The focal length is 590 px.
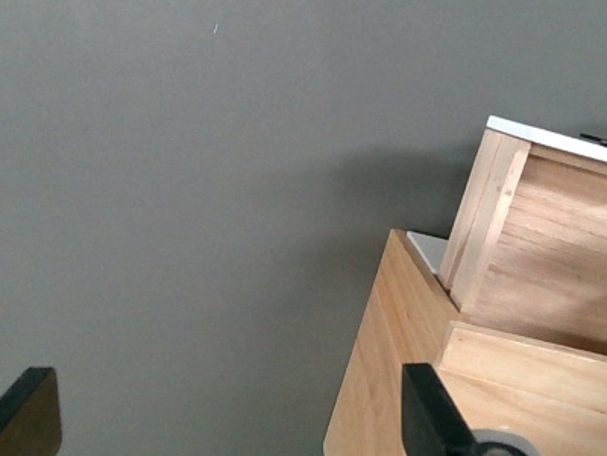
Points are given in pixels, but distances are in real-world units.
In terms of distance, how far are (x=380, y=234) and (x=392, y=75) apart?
15.6 cm

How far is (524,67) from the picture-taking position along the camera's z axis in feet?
1.789

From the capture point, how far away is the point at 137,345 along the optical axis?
2.023ft

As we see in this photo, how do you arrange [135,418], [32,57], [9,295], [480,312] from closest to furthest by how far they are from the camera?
[480,312]
[32,57]
[9,295]
[135,418]

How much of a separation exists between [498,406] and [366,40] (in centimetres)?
32.3

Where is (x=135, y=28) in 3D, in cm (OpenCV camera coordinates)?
(-15.3, -18.2, 51.7)

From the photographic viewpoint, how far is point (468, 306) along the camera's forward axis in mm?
418

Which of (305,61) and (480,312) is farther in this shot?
(305,61)

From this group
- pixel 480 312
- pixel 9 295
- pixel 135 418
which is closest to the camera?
pixel 480 312

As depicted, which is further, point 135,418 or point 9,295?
point 135,418

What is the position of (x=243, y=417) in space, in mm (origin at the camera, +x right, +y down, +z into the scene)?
(-65, 203, 649)

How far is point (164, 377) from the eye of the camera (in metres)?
0.630

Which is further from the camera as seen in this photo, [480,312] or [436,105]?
[436,105]

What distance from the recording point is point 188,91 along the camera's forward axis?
537mm

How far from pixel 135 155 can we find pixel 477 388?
359mm

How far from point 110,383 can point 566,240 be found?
46.8 cm

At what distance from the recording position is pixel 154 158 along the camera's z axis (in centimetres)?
55.5

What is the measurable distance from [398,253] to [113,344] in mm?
310

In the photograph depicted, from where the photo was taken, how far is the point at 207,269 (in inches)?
23.35

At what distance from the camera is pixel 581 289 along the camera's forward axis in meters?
0.477

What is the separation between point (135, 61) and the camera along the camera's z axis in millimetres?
526

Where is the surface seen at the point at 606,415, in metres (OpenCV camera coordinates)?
(0.201, 0.124, 0.412)

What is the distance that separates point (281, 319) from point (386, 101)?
0.244m
